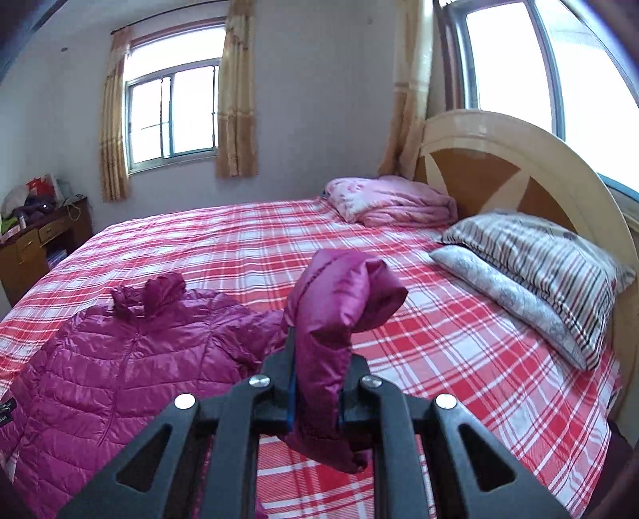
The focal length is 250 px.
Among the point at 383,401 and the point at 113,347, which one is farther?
the point at 113,347

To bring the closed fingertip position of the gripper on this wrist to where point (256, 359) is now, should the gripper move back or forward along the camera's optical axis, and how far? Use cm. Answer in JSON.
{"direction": "forward", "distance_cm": 18.1}

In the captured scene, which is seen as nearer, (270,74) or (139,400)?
(139,400)

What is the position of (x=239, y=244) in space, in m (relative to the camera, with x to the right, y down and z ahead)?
(-0.236, -0.095, 0.767)

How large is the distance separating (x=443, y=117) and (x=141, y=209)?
2483 mm

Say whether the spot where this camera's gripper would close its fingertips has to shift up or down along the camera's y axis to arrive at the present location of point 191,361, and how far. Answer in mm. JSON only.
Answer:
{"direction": "down", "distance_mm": 86}

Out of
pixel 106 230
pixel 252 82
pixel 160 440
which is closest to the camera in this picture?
pixel 160 440

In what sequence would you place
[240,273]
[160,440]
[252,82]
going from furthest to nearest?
1. [252,82]
2. [240,273]
3. [160,440]

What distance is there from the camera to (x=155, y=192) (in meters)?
1.853

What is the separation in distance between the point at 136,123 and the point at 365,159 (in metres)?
2.279

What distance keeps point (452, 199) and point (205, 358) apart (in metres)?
1.080

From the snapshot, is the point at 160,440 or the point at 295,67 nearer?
the point at 160,440

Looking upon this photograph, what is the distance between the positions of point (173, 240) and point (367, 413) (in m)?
0.948

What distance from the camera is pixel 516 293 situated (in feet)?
1.238

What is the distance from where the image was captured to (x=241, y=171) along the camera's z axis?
1.866m

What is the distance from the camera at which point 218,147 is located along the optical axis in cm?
175.2

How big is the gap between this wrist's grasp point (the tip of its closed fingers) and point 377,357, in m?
0.252

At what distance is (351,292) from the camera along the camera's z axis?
0.089 meters

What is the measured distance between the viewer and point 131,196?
1.790 meters

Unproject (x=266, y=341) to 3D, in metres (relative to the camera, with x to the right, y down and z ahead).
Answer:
(-0.064, 0.095, 0.330)

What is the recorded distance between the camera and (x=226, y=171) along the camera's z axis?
1865 millimetres

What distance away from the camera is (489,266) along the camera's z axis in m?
0.474

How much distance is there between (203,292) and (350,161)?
2.002 m

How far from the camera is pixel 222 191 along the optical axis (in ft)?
6.548

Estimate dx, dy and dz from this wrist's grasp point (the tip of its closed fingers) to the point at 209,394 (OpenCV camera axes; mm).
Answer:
(-125, 110, 124)

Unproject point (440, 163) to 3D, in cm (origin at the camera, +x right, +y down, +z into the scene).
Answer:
(62.4, -53.1, 98.2)

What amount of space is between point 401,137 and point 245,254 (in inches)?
44.11
